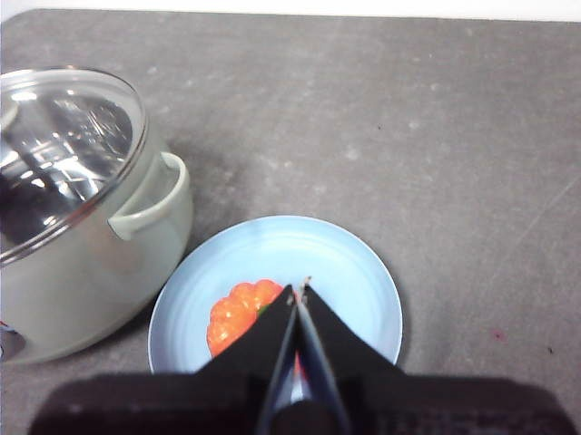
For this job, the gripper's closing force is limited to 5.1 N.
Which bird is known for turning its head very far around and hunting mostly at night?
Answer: The owl is known for that.
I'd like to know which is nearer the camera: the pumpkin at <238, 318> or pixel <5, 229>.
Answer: the pumpkin at <238, 318>
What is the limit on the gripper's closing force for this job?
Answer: 5.1 N
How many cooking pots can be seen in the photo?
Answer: There is one cooking pot.
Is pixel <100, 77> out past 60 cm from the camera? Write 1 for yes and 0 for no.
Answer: 0
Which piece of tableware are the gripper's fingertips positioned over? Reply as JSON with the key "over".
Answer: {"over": "plate"}
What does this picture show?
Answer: A dark gripper reaches over a light blue plate holding a lobed orange-red object, beside a pale pot with a glass lid on a grey surface.
